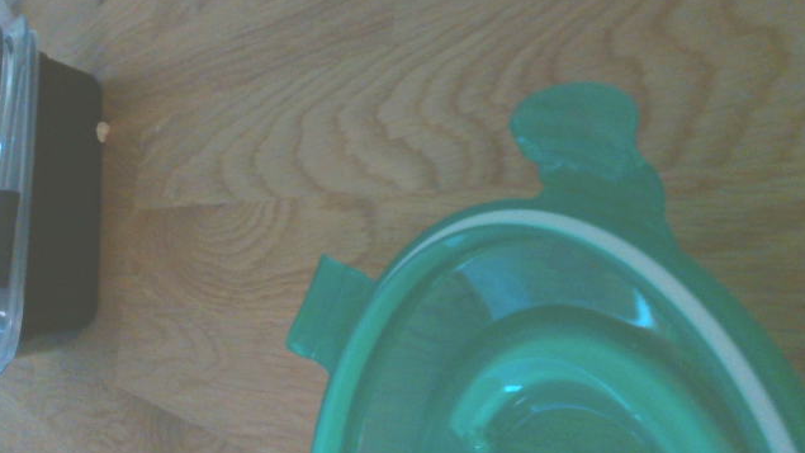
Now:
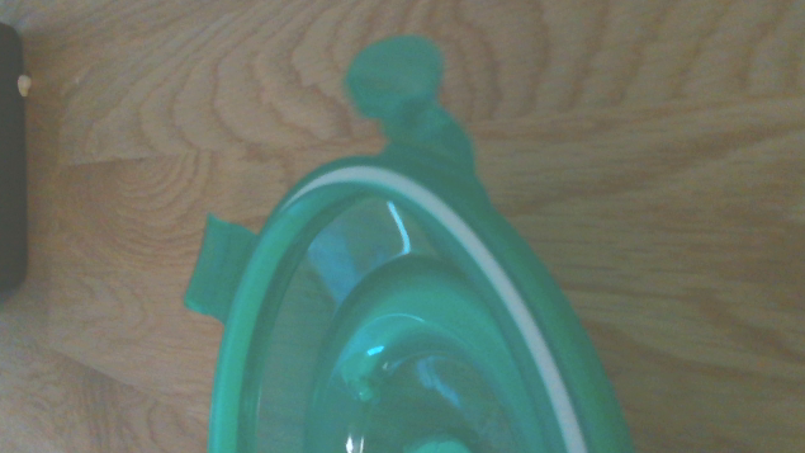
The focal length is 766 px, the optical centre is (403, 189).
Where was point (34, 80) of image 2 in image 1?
[113, 127]
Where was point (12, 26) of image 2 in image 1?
[92, 74]
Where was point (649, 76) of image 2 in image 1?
[756, 140]
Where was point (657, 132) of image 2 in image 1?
[764, 194]
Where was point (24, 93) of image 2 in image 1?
[102, 139]
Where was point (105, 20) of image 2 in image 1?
[189, 72]
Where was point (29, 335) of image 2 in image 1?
[95, 374]
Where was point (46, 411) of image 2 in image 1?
[109, 450]
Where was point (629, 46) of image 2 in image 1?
[734, 110]
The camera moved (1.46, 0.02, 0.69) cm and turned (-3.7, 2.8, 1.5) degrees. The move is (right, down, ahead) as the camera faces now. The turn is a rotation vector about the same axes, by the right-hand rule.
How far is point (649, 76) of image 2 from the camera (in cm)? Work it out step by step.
Same point in image 1: (756, 140)
Lens distortion: small
Corrected for the turn = (756, 140) rotated by (3.7, -2.8, -1.5) degrees = (712, 83)
Shift in x = 712 − 649 = 63 px
Pixels from centre = 712 − 403 = 309 px
Depth = (focal length × move right − pixels from centre × move ahead) / shift = (766 × 1.46 − 309 × 0.69) / 63 = (1118.36 − 213.21) / 63 = 905.15 / 63 = 14.4 cm
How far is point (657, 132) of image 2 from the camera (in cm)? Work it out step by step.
Same point in image 1: (764, 194)
Lens distortion: small
Corrected for the turn = (764, 194) rotated by (3.7, -2.8, -1.5) degrees = (719, 136)
Shift in x = 719 − 657 = 62 px
Pixels from centre = 719 − 403 = 316 px
Depth = (focal length × move right − pixels from centre × move ahead) / shift = (766 × 1.46 − 316 × 0.69) / 62 = (1118.36 − 218.04) / 62 = 900.32 / 62 = 14.5 cm
